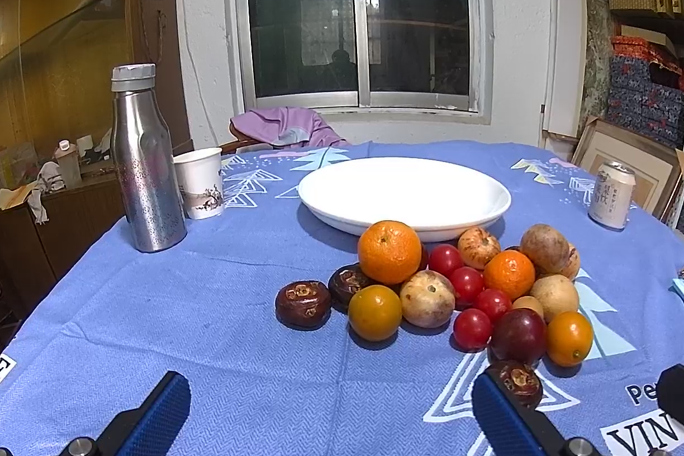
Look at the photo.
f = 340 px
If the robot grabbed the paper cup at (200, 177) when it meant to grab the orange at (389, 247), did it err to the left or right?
left

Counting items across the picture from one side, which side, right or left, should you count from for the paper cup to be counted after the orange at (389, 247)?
right

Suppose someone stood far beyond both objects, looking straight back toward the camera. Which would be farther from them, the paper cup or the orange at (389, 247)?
the orange

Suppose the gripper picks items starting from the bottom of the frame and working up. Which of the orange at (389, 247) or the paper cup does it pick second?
the paper cup

